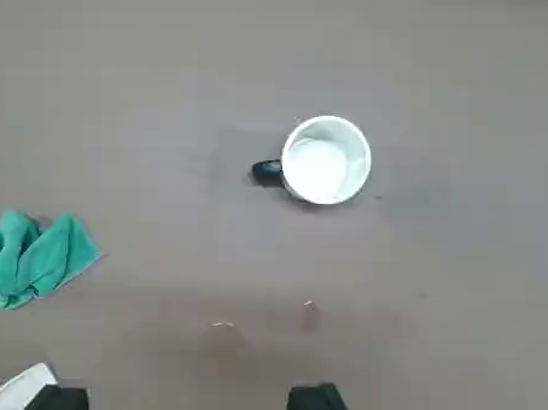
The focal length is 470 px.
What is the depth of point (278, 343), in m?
0.606
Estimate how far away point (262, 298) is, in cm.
60.1
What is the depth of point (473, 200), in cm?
58.5
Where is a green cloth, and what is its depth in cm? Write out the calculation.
Pixel: (33, 261)
Edge pixels: (4, 212), (56, 289)
Apparent size = √((56 − 4)² + (289 − 212)²) = 93 px
Actual size ≈ 11.4 cm
Distance = focal length × actual size ÷ apparent size = 470 × 11.4 ÷ 93 = 57.6 cm
